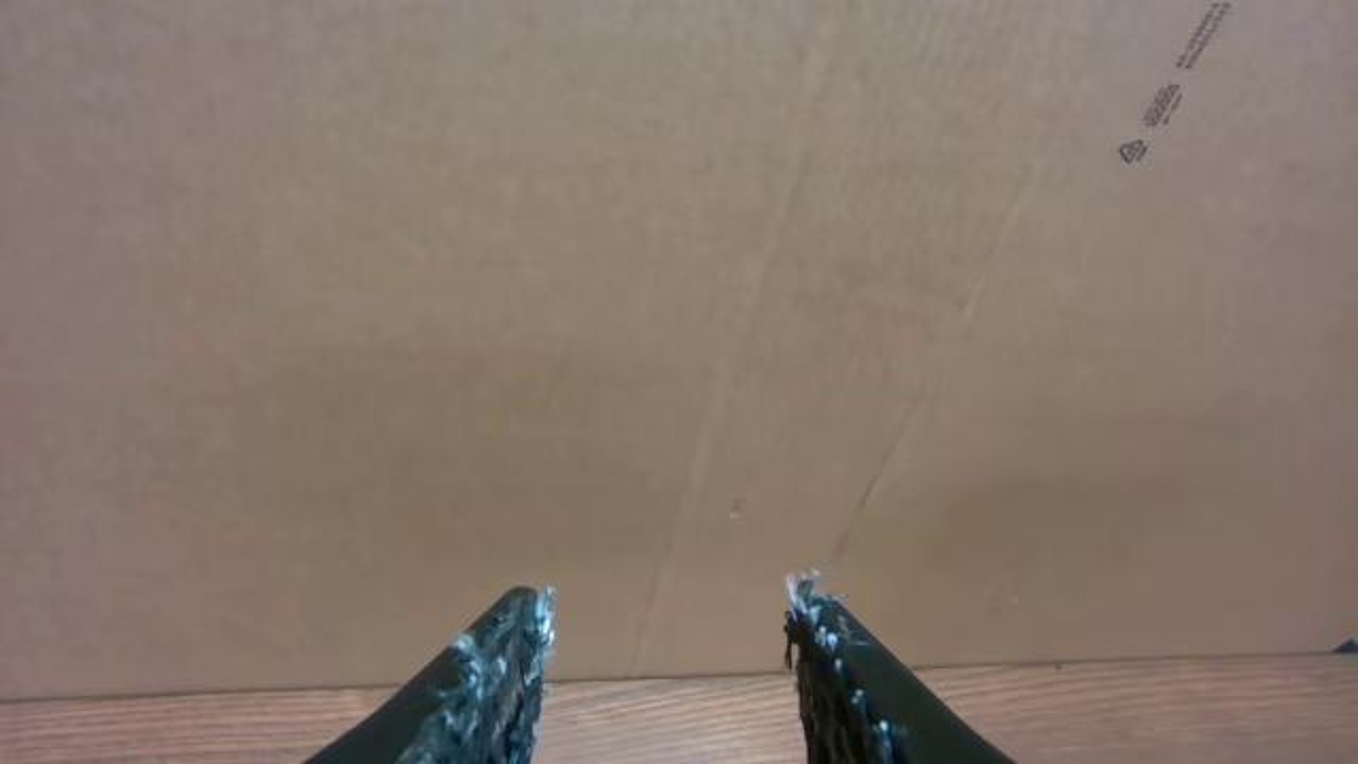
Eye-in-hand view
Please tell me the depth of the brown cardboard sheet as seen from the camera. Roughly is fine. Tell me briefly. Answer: The camera is separated from the brown cardboard sheet by 37 centimetres.
